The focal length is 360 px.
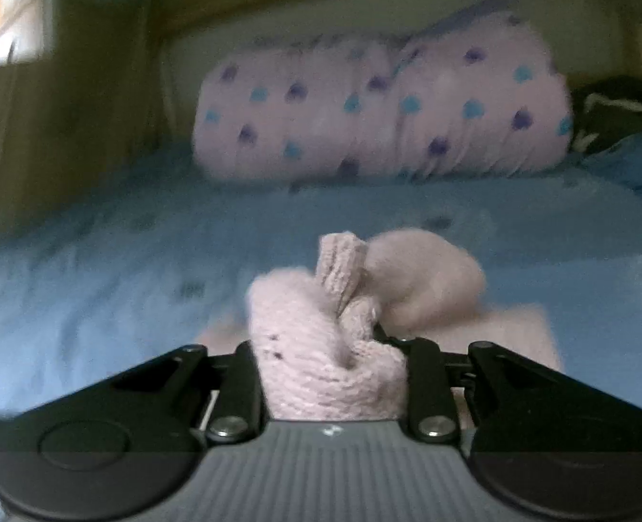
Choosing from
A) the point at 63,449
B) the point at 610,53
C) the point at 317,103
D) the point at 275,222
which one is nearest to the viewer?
the point at 63,449

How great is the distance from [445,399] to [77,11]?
4.686ft

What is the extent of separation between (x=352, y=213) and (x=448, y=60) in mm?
387

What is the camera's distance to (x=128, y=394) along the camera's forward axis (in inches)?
2.42

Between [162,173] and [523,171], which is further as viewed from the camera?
[162,173]

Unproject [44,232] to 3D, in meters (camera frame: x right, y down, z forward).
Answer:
(-0.755, -0.064, 0.750)

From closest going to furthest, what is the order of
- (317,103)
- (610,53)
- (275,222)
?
(275,222), (317,103), (610,53)

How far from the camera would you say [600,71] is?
0.880m

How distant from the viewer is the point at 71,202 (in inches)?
37.94

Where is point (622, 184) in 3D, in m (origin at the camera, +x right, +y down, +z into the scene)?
(0.650, -0.153, 0.548)

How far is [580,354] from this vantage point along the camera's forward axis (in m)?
0.221

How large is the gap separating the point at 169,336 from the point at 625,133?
1.137m

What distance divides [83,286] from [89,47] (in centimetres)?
100.0

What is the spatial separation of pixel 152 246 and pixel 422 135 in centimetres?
55.7

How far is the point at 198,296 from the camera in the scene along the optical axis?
40.7 centimetres

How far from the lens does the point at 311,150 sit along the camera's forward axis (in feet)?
2.406

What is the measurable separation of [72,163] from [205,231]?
2.495 feet

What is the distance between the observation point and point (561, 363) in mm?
219

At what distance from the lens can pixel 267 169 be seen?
79.2 cm

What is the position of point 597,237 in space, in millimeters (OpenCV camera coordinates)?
(384, -26, 384)

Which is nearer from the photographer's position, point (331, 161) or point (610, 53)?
point (331, 161)

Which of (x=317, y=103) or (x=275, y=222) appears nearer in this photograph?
(x=275, y=222)

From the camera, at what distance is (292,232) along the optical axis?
0.563 m
